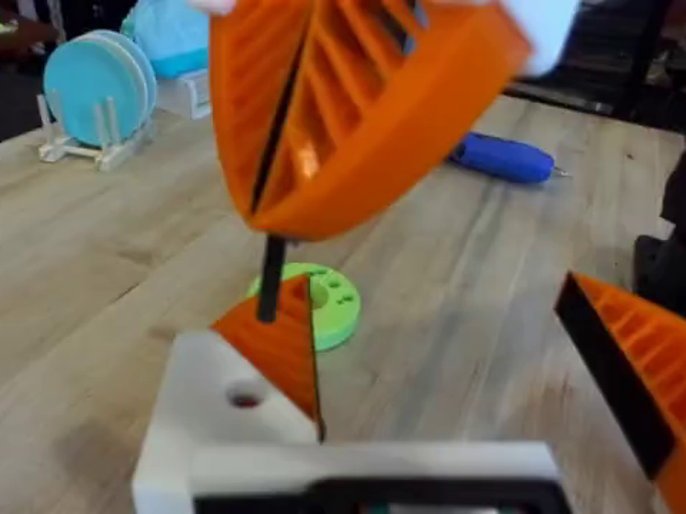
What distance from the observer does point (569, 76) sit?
1.690m

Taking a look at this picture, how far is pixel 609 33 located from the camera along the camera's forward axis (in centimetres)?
159.2

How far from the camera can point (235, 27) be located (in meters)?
0.117

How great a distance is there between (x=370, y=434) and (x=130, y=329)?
195 mm

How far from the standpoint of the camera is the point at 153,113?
71.9 centimetres

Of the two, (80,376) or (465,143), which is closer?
(80,376)

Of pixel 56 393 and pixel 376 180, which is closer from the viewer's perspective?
pixel 376 180

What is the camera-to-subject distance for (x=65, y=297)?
1.330 feet

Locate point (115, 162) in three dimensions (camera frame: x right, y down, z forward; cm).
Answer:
(-25.9, -10.8, 58.0)

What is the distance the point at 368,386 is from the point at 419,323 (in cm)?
8.3

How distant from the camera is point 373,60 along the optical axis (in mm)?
94

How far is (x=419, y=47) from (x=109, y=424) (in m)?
0.315

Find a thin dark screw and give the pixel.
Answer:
[272,279]

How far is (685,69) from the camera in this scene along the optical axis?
157.1cm

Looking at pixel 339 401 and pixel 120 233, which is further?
pixel 120 233

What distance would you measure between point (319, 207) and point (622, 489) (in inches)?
12.78

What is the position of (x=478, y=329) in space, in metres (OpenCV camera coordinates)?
(0.110, 0.059, 0.430)

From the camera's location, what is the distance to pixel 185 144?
2.131 ft
